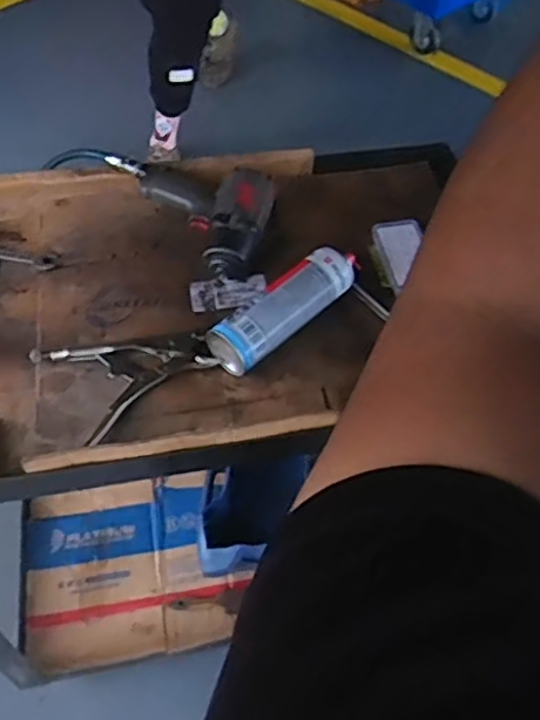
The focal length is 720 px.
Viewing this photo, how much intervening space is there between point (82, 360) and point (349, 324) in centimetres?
34.1

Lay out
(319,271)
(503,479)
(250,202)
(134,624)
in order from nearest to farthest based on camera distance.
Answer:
1. (503,479)
2. (319,271)
3. (250,202)
4. (134,624)

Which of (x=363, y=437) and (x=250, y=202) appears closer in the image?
(x=363, y=437)

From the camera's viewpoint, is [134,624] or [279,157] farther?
[134,624]

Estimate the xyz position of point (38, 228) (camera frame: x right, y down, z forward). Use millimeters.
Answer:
(-329, -188, 1020)

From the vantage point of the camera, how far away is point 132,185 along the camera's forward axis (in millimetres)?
1012

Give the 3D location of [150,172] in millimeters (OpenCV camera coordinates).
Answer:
(-166, -262, 994)

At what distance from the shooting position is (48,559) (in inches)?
59.76

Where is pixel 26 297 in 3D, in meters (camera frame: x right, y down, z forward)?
(-0.314, -0.082, 0.934)

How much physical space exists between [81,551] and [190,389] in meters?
0.828

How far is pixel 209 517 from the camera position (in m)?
1.466

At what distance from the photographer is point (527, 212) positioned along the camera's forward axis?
0.281 m

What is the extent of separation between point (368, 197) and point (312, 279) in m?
0.261

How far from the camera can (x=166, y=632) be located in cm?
144.3

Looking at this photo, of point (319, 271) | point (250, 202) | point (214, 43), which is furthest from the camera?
point (214, 43)

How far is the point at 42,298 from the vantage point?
93.5 centimetres

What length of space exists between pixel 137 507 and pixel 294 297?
0.888 m

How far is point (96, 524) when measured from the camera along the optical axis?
1576 millimetres

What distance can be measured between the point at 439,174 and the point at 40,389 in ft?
2.182

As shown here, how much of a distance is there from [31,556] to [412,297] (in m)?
1.403

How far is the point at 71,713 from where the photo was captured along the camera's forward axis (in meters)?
1.502

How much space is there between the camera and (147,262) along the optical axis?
982 millimetres

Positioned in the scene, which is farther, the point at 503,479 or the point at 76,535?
the point at 76,535
